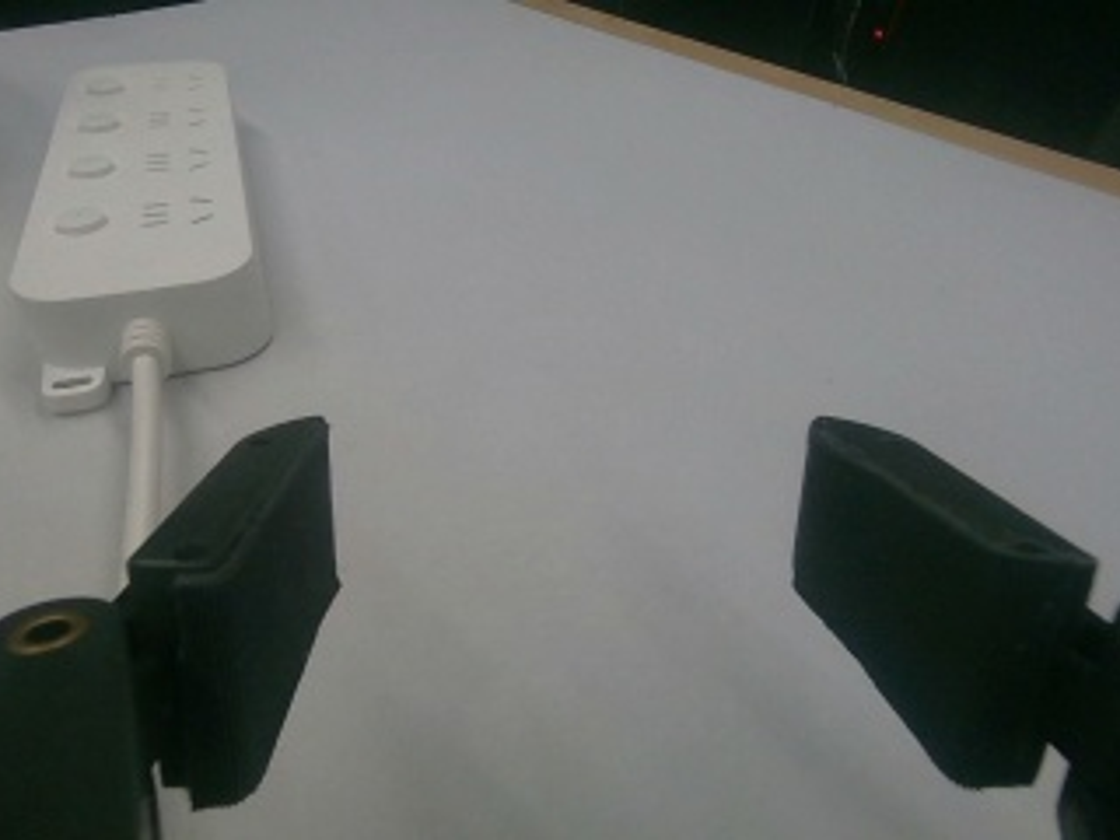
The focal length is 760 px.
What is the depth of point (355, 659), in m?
0.161
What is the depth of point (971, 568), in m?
0.074
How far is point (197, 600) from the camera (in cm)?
6.5
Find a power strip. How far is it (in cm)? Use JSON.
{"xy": [134, 246], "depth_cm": 22.8}
